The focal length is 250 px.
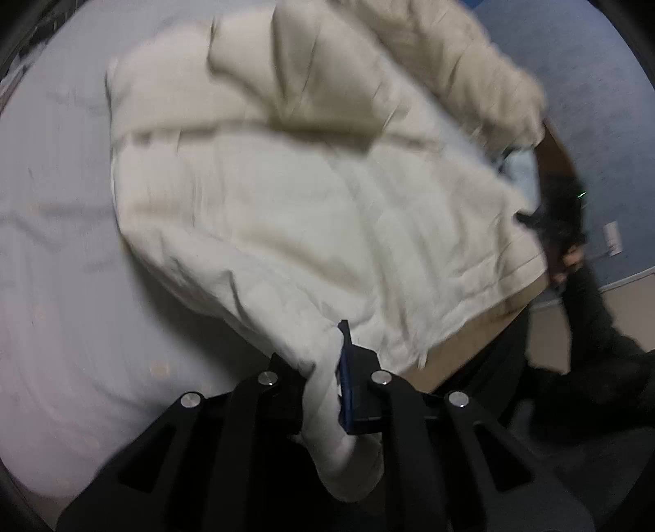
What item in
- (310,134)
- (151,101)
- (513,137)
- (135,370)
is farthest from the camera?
(513,137)

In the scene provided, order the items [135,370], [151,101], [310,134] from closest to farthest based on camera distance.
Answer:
1. [135,370]
2. [151,101]
3. [310,134]

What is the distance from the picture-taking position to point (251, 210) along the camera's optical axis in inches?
8.00

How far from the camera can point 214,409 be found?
0.065 meters

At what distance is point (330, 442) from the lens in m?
0.072

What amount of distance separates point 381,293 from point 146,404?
0.770ft

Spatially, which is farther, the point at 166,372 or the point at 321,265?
the point at 321,265

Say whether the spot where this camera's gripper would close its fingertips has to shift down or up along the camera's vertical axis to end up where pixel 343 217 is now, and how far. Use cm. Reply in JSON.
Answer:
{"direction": "up", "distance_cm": 8.6}

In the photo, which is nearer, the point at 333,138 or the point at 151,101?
the point at 151,101

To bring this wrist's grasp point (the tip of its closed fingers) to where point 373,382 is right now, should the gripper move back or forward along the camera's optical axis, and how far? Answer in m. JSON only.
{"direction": "back", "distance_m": 0.054}

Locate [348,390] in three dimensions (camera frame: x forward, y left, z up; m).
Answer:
(0.076, -0.007, -0.040)

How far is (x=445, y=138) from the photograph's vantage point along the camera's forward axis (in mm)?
601

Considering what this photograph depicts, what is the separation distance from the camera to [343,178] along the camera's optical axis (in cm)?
27.8

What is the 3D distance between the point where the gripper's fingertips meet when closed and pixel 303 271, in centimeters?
8.9

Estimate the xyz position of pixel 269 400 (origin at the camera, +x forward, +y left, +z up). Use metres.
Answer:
(0.071, 0.018, -0.042)

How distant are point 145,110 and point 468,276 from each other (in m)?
0.449

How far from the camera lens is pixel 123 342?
14.0 centimetres

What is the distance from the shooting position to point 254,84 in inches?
8.18

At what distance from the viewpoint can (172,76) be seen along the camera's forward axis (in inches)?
7.47

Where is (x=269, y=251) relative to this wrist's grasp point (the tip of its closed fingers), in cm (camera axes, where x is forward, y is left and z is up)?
(7.1, 4.6, 4.8)

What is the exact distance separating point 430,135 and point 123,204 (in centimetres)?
49.3

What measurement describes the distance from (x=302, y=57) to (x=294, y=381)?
0.285m

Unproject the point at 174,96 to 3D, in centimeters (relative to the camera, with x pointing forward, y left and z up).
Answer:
(18.8, 16.4, 18.6)

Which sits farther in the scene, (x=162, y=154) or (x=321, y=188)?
(x=321, y=188)

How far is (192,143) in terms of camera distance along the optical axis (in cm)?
20.0

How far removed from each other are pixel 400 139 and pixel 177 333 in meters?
0.416

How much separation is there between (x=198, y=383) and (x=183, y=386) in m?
0.013
